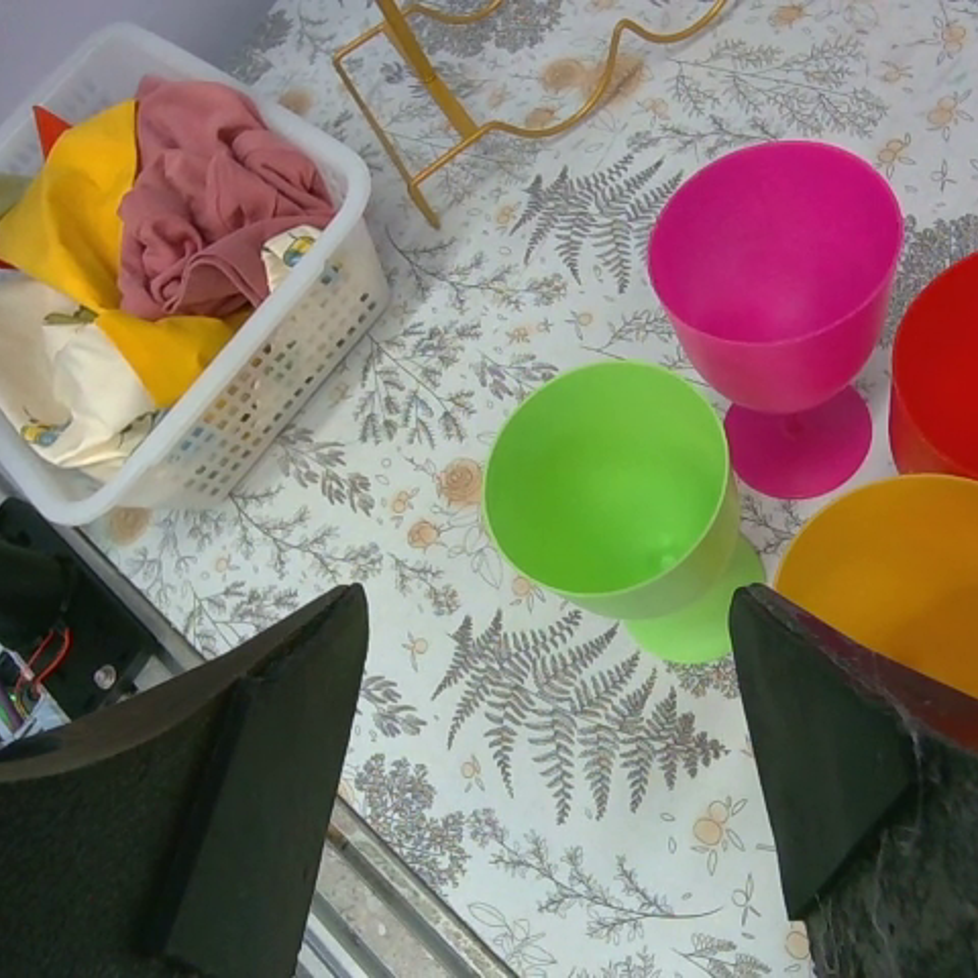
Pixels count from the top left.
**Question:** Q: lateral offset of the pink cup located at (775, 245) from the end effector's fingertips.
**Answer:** right: 90 mm

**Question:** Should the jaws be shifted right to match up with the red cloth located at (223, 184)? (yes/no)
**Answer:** no

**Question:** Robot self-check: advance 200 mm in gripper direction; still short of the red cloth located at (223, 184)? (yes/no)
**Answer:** yes

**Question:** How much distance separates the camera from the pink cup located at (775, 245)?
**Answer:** 321 mm

